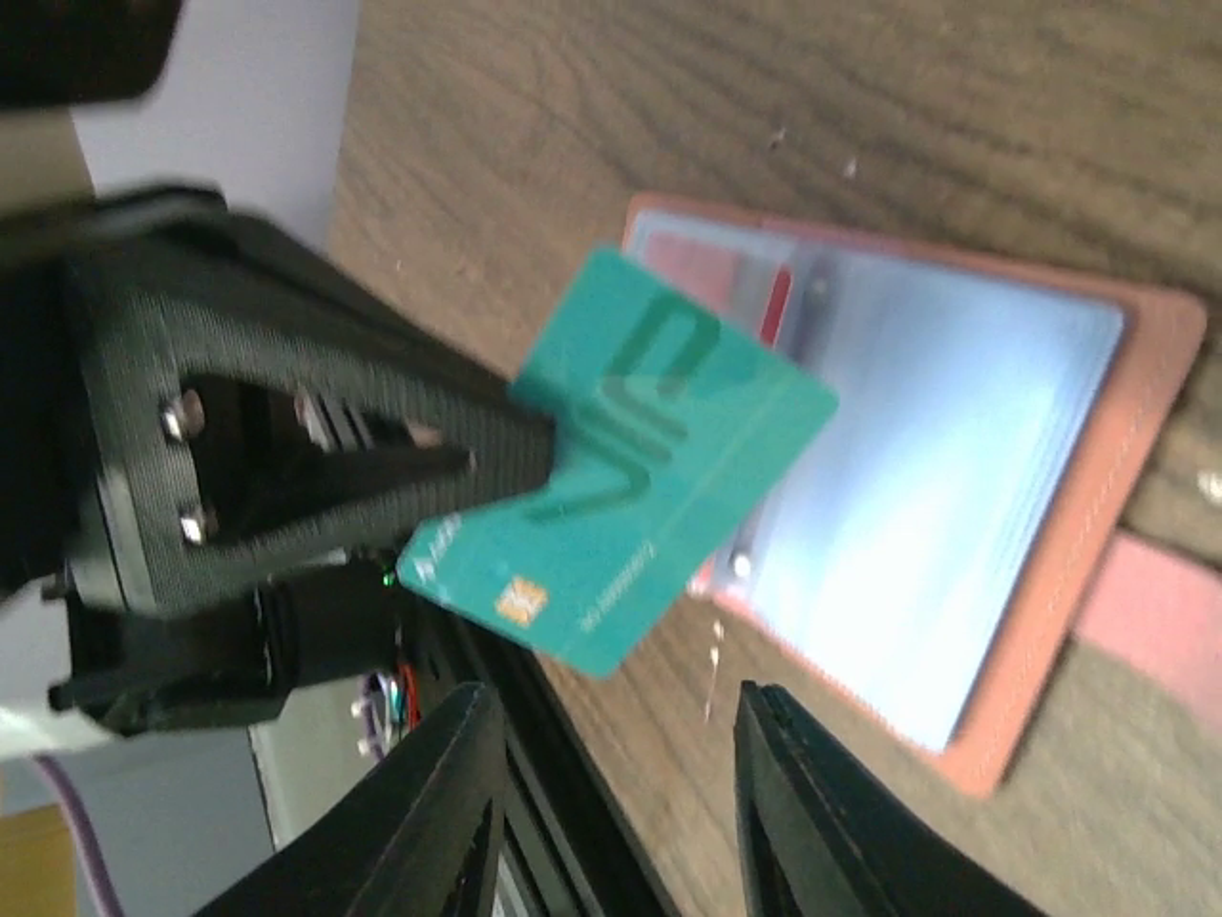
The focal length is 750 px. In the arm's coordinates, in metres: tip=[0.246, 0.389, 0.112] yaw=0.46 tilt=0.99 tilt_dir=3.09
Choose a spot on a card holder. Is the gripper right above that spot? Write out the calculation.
Card holder: at (1165, 323)
Going straight down, the gripper lands at: (974, 628)
Gap right in the picture: about 0.029 m
Gap up in the picture: about 0.057 m
Picture right, in the arm's axes = (cos(yaw), sin(yaw)) = (cos(0.46), sin(0.46)) = (0.896, 0.444)
Picture up, in the arm's axes = (-sin(yaw), cos(yaw)) = (-0.444, 0.896)
Move = gap right * picture right + gap up * picture up = 0.029 * (0.896, 0.444) + 0.057 * (-0.444, 0.896) = (0.001, 0.064) m
Target = tip + move = (0.246, 0.389) + (0.001, 0.064) = (0.247, 0.453) m
Length of the move = sqrt(0.001^2 + 0.064^2) = 0.064 m
Lined up (within 0.02 m)? 0.064 >= 0.02, so no
